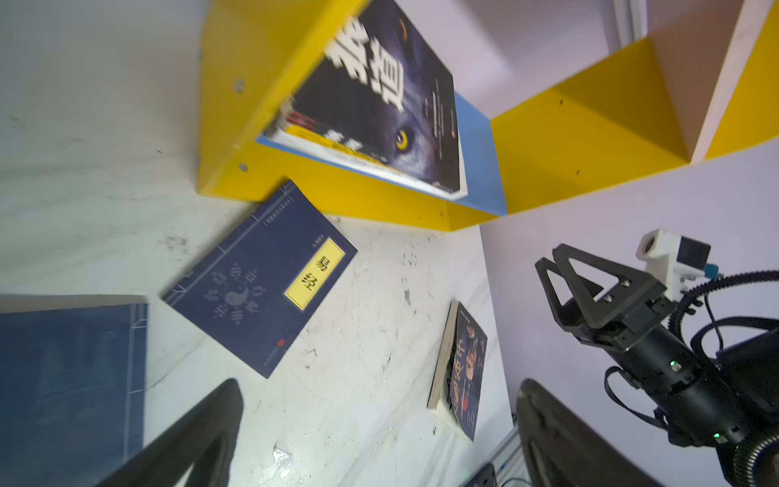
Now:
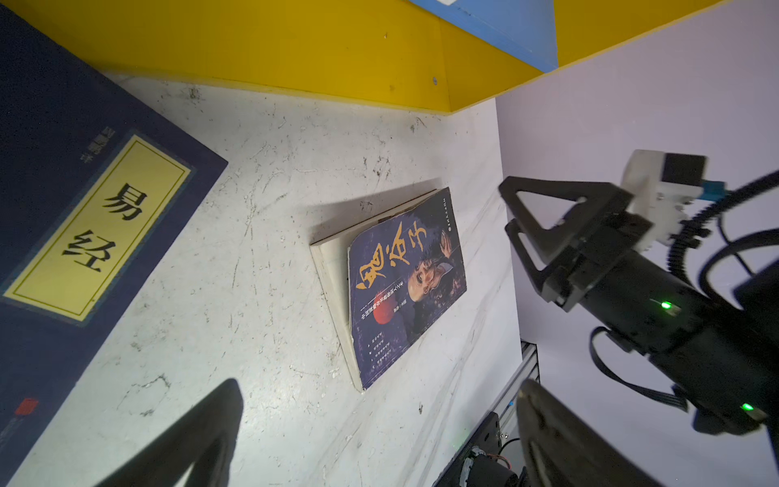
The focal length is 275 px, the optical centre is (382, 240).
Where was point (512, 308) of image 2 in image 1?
[500, 376]
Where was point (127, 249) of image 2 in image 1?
[320, 283]
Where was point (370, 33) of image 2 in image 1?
[410, 192]
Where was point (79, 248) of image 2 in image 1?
[306, 279]
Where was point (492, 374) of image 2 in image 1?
[487, 427]
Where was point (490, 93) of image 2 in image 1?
[473, 224]
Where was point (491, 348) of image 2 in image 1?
[485, 404]
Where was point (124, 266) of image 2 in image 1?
[318, 290]
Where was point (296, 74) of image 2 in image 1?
[378, 212]
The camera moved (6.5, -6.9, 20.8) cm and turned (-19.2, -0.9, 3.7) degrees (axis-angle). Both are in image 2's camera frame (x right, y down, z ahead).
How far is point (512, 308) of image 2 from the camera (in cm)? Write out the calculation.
Same point in image 1: (500, 376)
Lens distortion: small, but non-square pixels can throw off triangulation
Depth ≈ 54.6 cm
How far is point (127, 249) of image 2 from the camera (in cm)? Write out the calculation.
Same point in image 1: (320, 283)
Lens distortion: small
Without the rotation = (320, 283) rotated by (19.2, 0.9, -3.7) degrees = (324, 194)
Disparity in x = 324 - 127 = 197 px
Pixels from centre = 324 - 382 = -58 px
Depth = (focal length × move right - pixels from centre × move ahead) / disparity = (275 × 6.5 - (-58) × 20.8) / 197 = (1787.5 - (-1206.4)) / 197 = 2993.9 / 197 = 15.2 cm
